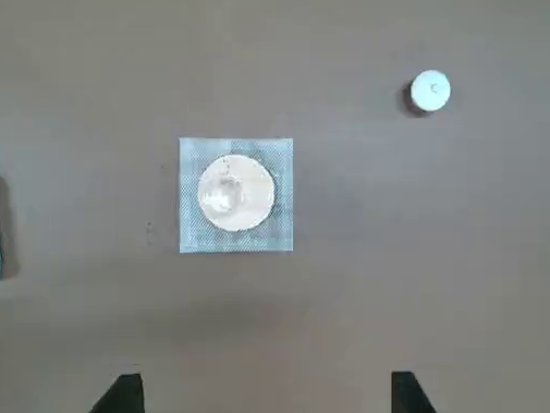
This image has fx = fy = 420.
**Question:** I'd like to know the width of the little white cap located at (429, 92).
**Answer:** 5.1cm

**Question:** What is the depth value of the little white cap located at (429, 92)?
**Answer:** 55.0cm

